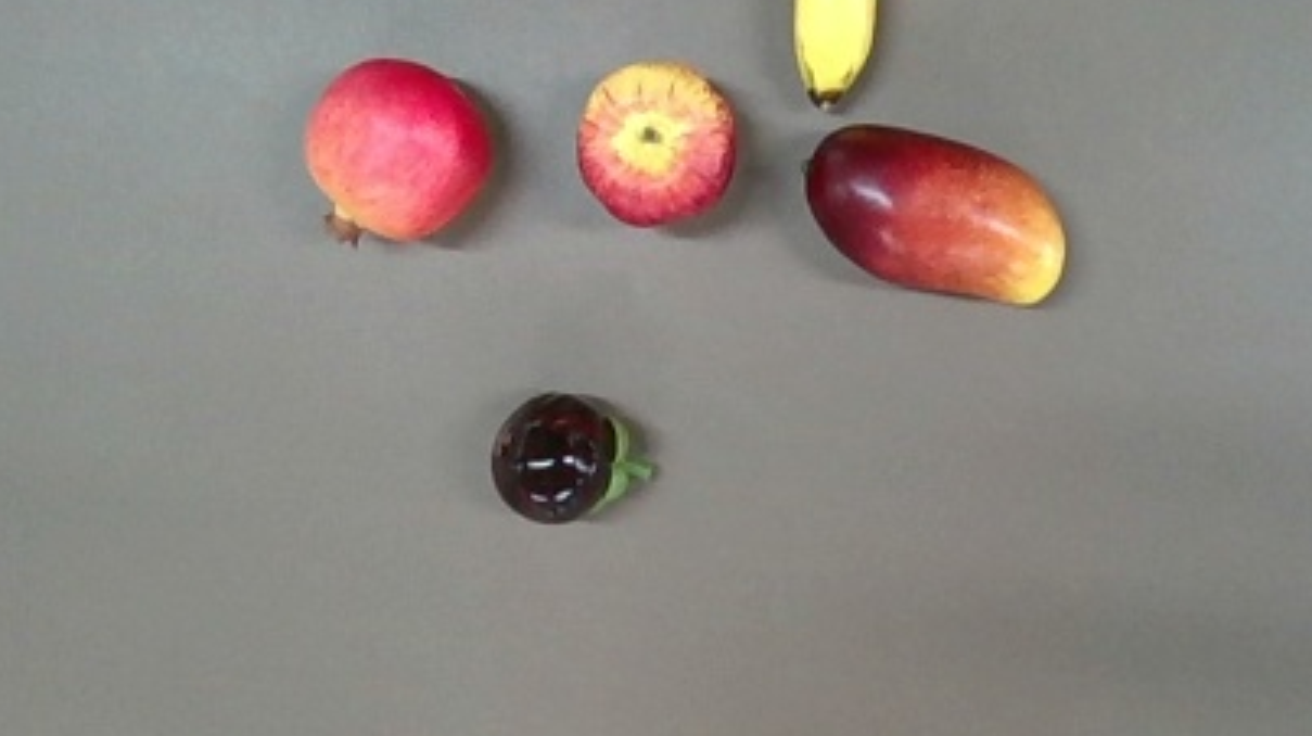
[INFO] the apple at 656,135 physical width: 3 inches.
